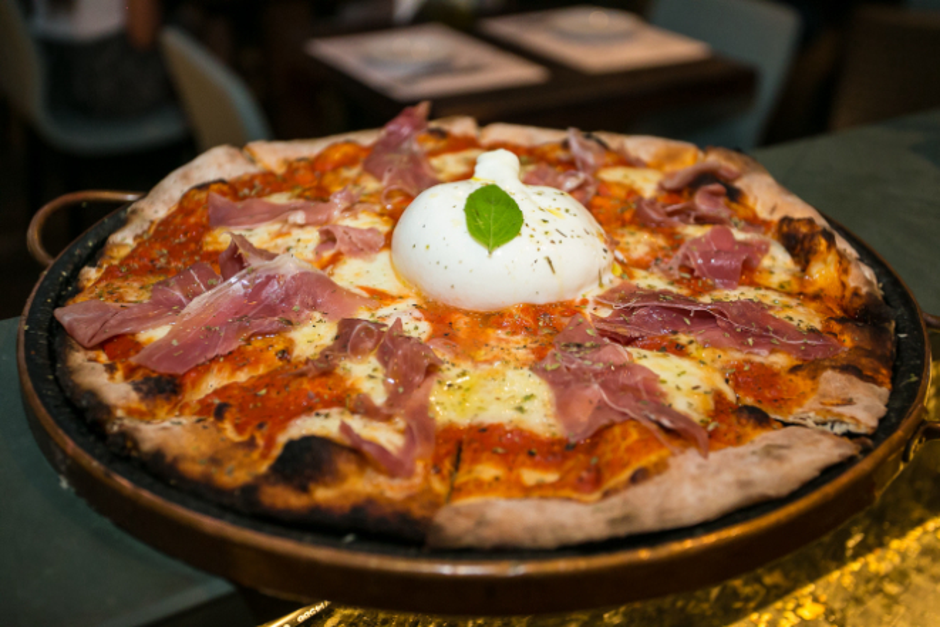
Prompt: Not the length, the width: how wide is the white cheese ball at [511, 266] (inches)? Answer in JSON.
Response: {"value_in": 3.6}

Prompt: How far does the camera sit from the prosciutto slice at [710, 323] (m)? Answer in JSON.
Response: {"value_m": 0.482}

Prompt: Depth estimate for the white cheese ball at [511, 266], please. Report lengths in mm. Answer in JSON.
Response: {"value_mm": 486}

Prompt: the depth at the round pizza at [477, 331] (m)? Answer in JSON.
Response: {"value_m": 0.477}

